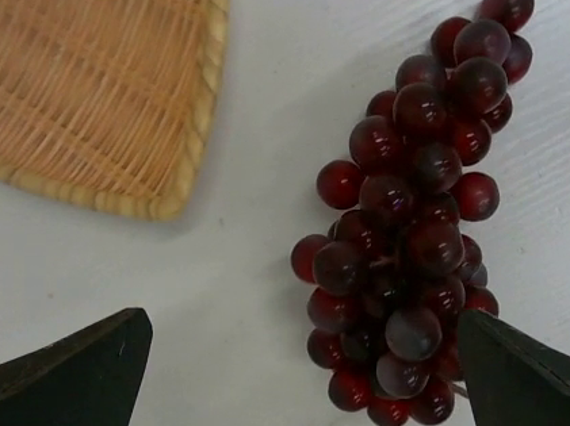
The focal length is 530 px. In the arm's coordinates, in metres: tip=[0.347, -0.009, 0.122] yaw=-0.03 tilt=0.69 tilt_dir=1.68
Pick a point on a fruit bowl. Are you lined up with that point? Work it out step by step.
Fruit bowl: pixel (58, 53)
Going straight down, the gripper lands at: (318, 286)
Gap right in the image ≈ -0.126 m
Gap up in the image ≈ 0.093 m
Image right, in the arm's axes = (cos(yaw), sin(yaw)) = (cos(-0.03), sin(-0.03)) = (1.000, -0.030)
Image up, in the arm's axes = (-sin(yaw), cos(yaw)) = (0.030, 1.000)
Move = gap right · image right + gap up · image up = -0.126 · (1.000, -0.030) + 0.093 · (0.030, 1.000) = (-0.123, 0.097) m
Target = tip + move = (0.347, -0.009) + (-0.123, 0.097) = (0.224, 0.088) m
Distance to move = √((-0.123)² + 0.097²) = 0.157 m
Lined up (within 0.02 m)? 0.157 ≥ 0.02, so no
